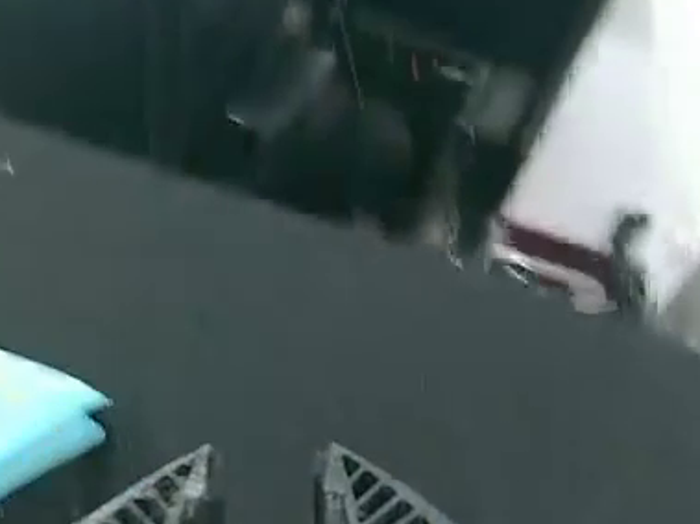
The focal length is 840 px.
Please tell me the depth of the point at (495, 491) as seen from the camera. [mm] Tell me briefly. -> Maybe 377 mm.
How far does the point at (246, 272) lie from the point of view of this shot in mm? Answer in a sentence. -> I'd estimate 452 mm.
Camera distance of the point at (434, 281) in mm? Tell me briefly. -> Somewhere near 482 mm.
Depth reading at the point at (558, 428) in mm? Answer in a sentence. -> That's 416 mm.
